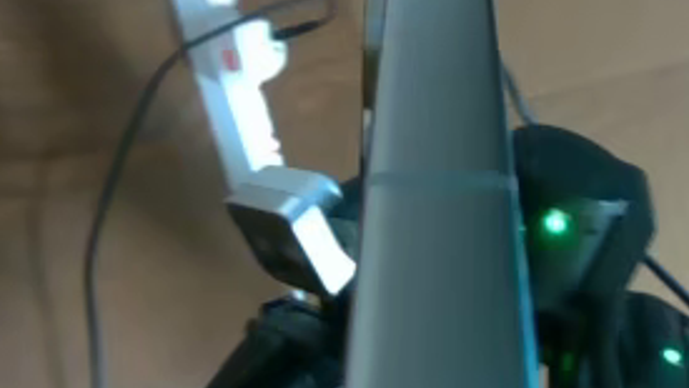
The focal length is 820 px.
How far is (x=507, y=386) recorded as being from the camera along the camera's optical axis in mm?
70

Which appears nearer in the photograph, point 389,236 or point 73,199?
point 389,236

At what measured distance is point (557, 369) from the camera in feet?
1.154

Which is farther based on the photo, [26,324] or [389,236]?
[26,324]

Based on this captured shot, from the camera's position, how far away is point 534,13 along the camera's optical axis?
36.78 inches

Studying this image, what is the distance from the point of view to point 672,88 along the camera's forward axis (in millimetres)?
894

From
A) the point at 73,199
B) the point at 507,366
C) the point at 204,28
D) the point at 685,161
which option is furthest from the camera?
the point at 685,161

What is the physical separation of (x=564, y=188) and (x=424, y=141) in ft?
0.759

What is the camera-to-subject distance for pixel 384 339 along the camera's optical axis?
0.073 meters

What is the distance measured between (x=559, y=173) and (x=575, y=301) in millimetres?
56

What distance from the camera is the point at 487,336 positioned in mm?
73

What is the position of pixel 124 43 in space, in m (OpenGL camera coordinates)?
(-0.146, 0.101, -0.561)

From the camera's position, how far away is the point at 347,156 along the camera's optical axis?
0.903 metres

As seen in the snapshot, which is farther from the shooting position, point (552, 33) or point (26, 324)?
point (552, 33)

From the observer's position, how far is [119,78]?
0.547 m

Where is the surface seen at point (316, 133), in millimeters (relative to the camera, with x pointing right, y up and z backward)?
(-25, 61, -831)

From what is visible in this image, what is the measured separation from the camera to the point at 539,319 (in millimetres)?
342

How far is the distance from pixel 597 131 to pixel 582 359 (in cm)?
63.9

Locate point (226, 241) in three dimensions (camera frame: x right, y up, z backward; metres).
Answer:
(-0.086, -0.036, -0.627)

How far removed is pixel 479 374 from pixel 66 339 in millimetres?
421

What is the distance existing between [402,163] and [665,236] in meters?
0.924

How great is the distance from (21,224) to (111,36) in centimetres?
16.0

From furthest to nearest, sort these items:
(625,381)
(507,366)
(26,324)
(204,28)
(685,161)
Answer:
(685,161) → (204,28) → (26,324) → (625,381) → (507,366)
